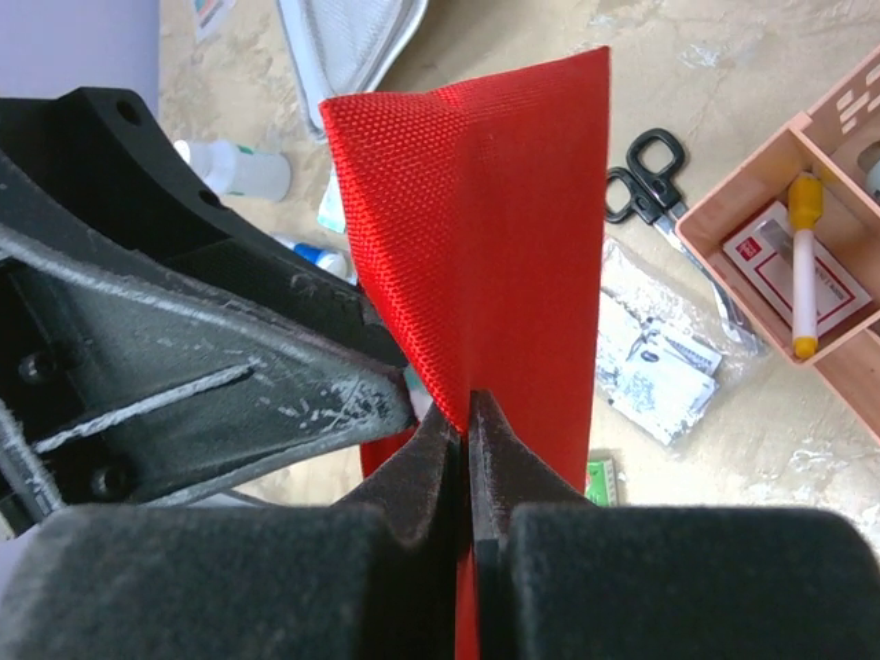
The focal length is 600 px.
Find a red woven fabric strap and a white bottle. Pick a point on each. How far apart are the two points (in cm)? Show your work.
Red woven fabric strap: pixel (470, 161), depth ≈ 11.8 cm
White bottle: pixel (248, 172), depth ≈ 52.1 cm
Offset in the image plane ≈ 22.5 cm
Depth offset = 52.1 - 11.8 = 40.3 cm
Straight-line distance = √(offset in the image plane² + depth offset²) = √(22.5² + 40.3²) = 46.2 cm
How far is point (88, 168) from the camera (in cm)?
15.9
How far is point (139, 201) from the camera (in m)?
0.159
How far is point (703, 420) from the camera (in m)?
0.354
